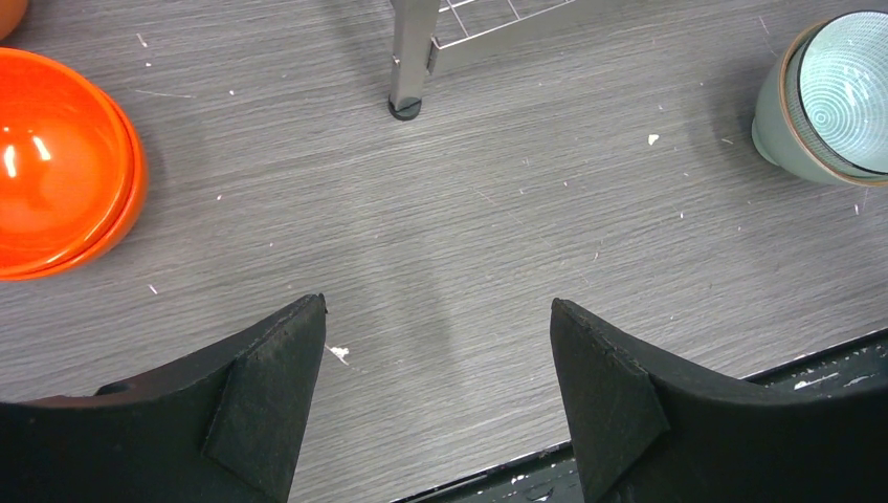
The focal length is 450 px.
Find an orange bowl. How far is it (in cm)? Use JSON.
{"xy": [66, 141], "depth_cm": 24.3}
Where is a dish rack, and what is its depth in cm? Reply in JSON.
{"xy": [451, 26], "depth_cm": 33.2}
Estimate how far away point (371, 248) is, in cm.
30.2
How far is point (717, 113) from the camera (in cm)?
35.7
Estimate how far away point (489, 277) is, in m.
0.312
